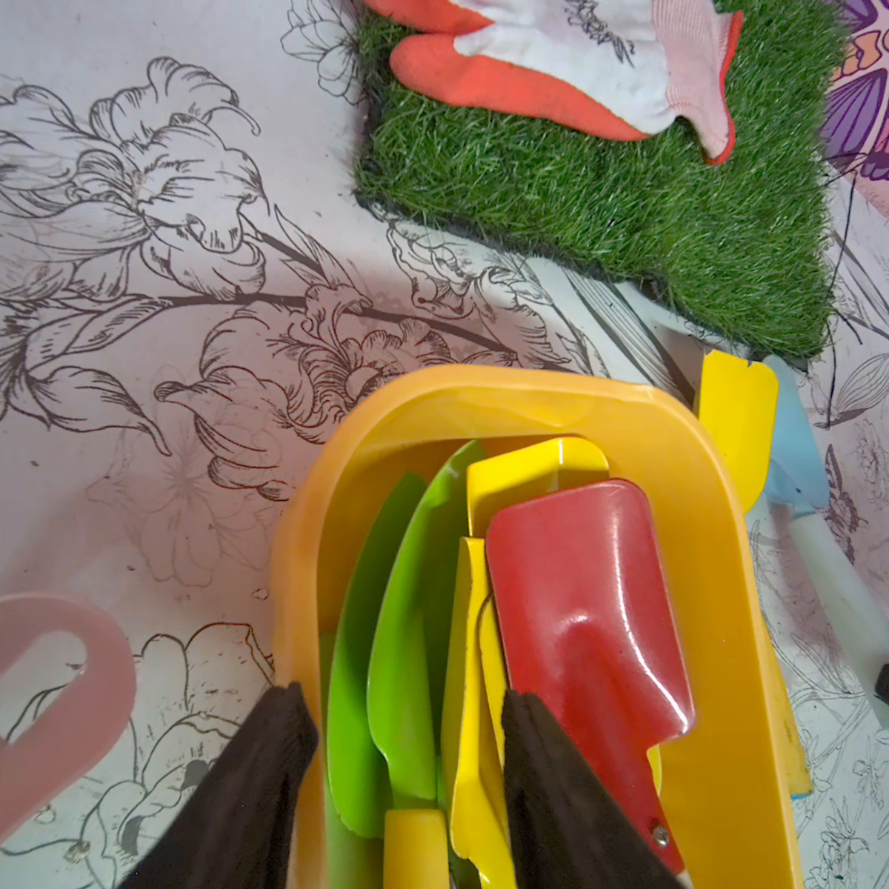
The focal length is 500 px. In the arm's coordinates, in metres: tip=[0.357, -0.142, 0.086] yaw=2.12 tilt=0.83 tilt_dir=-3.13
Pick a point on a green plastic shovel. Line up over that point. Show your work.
Green plastic shovel: at (395, 586)
Going straight down, the gripper lands at: (359, 690)
Gap right in the picture ≈ 0.006 m
Gap up in the picture ≈ 0.022 m
Picture right, in the arm's axes = (cos(yaw), sin(yaw)) = (cos(2.12), sin(2.12)) = (-0.522, 0.853)
Picture up, in the arm's axes = (-sin(yaw), cos(yaw)) = (-0.853, -0.522)
Move = gap right × picture right + gap up × picture up = 0.006 × (-0.522, 0.853) + 0.022 × (-0.853, -0.522) = (-0.022, -0.006) m
Goal = tip + move = (0.357, -0.142) + (-0.022, -0.006) = (0.335, -0.148) m
Distance to move = √((-0.022)² + (-0.006)²) = 0.023 m
Lined up already (within 0.02 m)? 0.023 ≥ 0.02, so no
